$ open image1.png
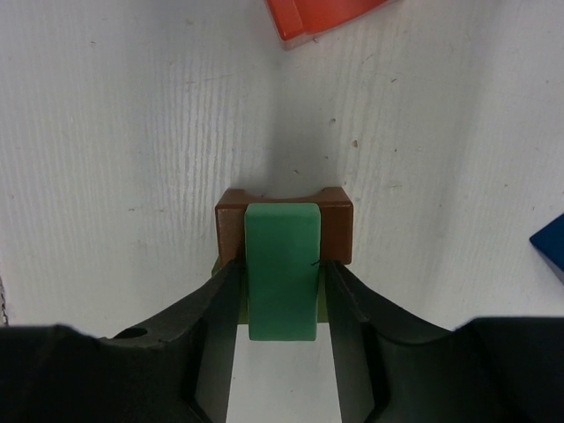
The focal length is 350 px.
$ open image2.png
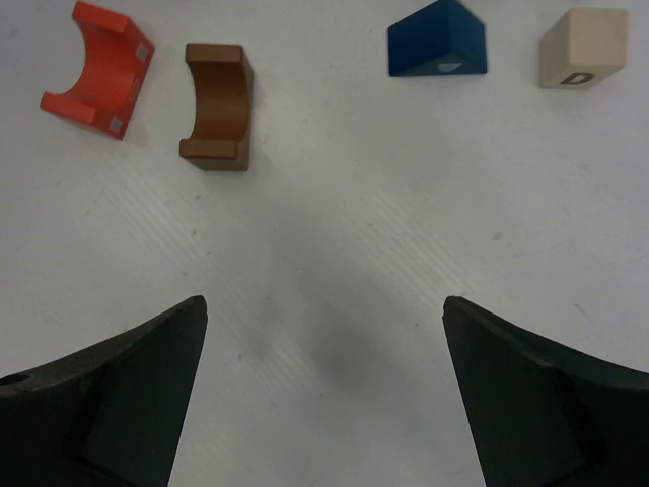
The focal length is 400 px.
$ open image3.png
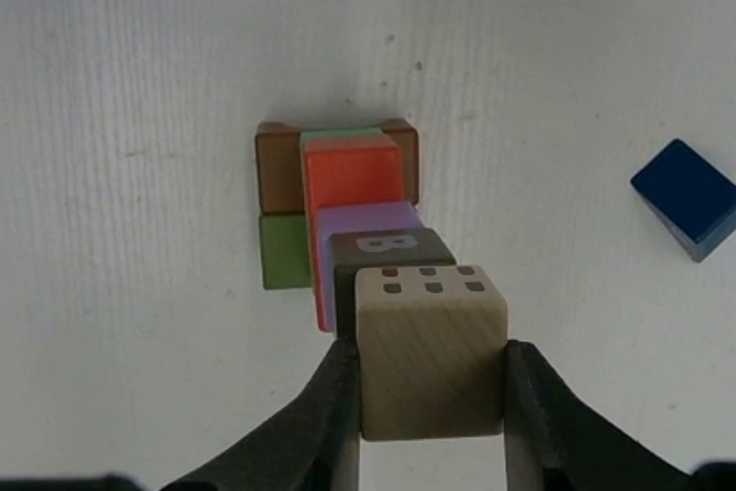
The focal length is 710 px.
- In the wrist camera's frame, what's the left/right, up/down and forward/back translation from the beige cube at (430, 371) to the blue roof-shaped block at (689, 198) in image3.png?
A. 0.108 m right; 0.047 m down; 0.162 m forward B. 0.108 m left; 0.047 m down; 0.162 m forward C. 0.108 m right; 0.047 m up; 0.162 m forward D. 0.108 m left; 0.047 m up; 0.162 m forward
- C
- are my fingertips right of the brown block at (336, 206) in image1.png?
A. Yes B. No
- B
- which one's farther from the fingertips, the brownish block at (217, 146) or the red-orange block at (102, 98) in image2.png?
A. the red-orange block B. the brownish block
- A
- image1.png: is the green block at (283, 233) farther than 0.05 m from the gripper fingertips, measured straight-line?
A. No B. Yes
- A
